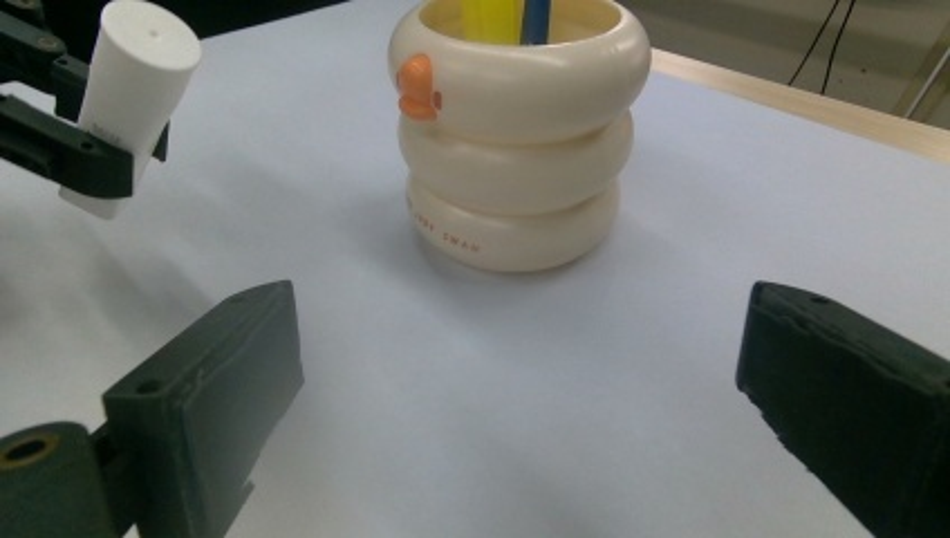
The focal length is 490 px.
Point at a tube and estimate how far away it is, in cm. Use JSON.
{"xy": [131, 95], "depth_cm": 15.6}
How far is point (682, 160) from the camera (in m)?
0.288
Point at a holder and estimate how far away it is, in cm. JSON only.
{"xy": [516, 135], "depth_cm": 17.0}
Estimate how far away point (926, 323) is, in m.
0.196
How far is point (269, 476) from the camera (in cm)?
15.6
